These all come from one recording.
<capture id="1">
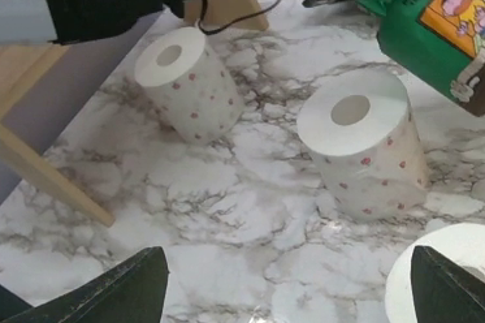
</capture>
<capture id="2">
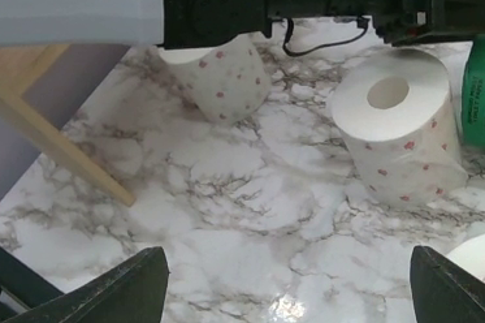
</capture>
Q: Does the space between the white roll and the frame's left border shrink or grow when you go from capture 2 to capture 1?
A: shrink
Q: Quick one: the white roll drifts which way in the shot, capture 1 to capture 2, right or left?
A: right
